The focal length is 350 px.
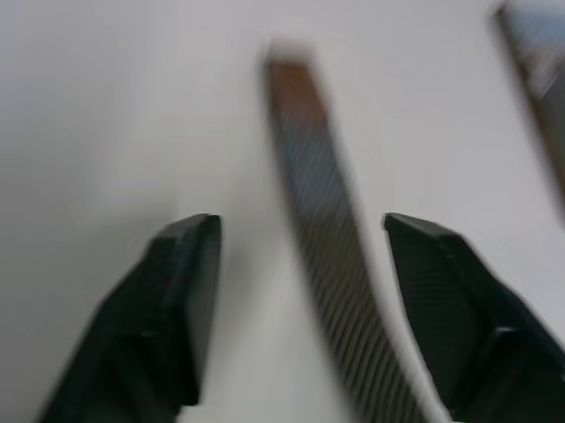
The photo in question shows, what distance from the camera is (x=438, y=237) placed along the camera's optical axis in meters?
0.074

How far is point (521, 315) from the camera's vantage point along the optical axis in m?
0.058

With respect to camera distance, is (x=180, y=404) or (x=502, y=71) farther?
(x=502, y=71)

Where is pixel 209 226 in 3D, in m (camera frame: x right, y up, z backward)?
(-0.017, -0.004, -0.083)

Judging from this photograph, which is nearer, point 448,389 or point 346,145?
point 448,389

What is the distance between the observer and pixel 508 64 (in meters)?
0.226

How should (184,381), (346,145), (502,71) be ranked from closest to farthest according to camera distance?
(184,381) < (346,145) < (502,71)

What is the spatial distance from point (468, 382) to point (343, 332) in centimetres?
6.8

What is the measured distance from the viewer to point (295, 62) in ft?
0.531

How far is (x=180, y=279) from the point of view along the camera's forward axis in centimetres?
6.1

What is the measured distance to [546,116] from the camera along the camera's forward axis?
224 mm

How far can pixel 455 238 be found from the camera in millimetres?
74

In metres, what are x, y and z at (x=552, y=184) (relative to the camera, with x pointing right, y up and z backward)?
(0.163, 0.015, -0.207)

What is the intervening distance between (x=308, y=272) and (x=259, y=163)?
0.158ft

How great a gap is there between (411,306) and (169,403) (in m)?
0.058

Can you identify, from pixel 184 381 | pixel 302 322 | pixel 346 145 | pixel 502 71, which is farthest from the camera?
pixel 502 71

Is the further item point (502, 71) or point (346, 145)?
point (502, 71)

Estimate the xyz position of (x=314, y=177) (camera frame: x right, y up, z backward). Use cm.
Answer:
(1.4, 1.4, -14.8)

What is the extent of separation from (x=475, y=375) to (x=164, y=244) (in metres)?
0.063

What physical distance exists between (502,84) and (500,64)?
0.015 metres

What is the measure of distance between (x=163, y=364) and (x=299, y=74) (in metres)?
0.138

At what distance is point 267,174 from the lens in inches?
5.60

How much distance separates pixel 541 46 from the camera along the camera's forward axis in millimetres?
241
